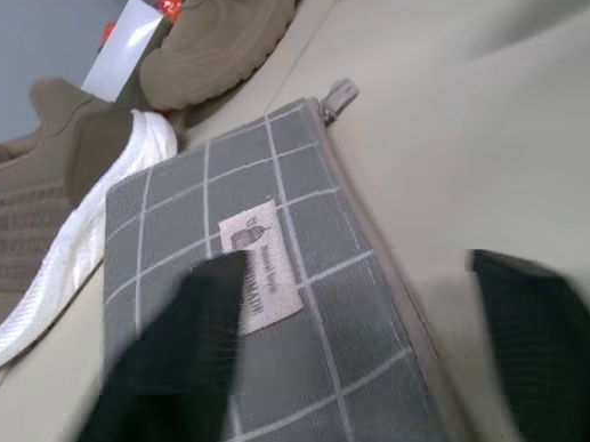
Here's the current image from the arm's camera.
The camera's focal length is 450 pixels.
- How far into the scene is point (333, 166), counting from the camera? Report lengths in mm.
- Approximately 192 millimeters.
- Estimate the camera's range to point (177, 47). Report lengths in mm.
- Approximately 362 millimeters.
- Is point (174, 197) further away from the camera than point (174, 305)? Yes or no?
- Yes.
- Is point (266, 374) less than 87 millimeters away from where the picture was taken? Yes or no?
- No.
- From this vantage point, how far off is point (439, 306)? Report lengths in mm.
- Approximately 130 millimeters.
